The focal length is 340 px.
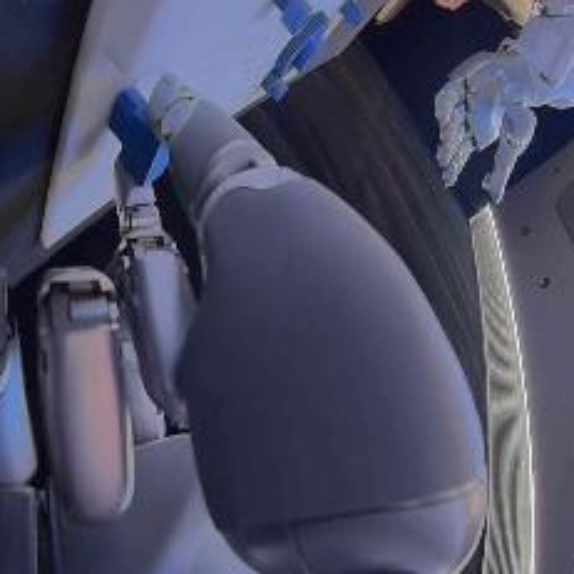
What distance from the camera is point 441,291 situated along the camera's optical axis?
1.526 meters

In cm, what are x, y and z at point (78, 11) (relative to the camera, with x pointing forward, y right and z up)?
(6.0, -5.0, 5.5)

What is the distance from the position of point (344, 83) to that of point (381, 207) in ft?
1.915

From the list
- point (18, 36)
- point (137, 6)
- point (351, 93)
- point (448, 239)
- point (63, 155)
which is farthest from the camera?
point (448, 239)

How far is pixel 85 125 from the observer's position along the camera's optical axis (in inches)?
3.85

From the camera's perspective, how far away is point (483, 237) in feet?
7.847

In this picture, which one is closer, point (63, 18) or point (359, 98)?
point (63, 18)

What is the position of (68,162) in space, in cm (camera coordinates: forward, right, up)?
(10.6, -8.3, 3.7)

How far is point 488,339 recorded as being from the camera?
184.4cm

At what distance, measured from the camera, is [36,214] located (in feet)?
0.405

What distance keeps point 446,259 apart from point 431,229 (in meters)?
0.165

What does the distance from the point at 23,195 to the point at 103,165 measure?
4.9cm

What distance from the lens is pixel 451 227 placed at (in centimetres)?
207.0

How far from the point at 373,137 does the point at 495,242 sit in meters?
1.371

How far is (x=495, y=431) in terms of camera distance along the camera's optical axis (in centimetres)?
147.2

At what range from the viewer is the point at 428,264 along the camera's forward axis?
1.501 m

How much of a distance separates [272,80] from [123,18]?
246 mm

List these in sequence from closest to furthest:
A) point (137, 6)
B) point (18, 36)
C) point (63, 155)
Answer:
1. point (18, 36)
2. point (137, 6)
3. point (63, 155)

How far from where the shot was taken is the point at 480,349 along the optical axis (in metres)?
1.778

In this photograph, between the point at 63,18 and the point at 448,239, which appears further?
the point at 448,239

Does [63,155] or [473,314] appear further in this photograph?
[473,314]

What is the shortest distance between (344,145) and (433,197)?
1.028 meters

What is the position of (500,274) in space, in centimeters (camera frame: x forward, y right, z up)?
(204.9, 143.1, 2.8)
